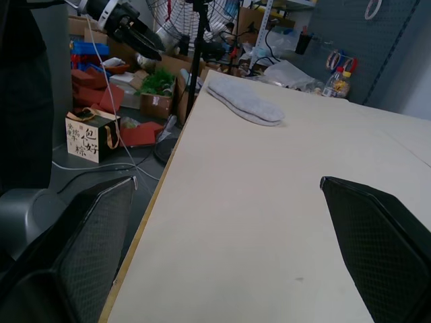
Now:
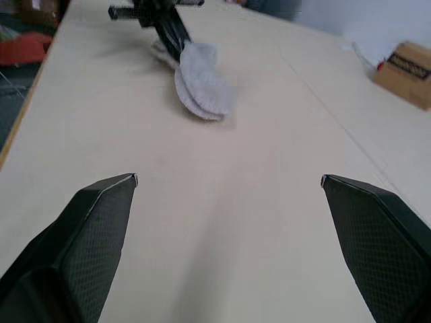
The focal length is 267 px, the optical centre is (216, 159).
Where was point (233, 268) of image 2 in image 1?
out of view
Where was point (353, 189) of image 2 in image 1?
on the gripper
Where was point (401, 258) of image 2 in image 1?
on the gripper
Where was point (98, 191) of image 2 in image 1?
on the gripper
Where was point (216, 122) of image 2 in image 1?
hidden
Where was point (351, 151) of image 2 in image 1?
out of view
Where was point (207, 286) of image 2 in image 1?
out of view
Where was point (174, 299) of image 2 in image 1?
out of view
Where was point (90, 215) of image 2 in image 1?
on the gripper
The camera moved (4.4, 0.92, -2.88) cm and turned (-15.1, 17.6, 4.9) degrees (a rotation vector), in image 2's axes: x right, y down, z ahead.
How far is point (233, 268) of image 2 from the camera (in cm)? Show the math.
Match in image 1: out of view, so can't triangulate
Depth ≈ 17.4 cm
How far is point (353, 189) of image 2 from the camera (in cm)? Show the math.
Match in image 1: it moves with the camera, so can't triangulate
Depth ≈ 8.0 cm
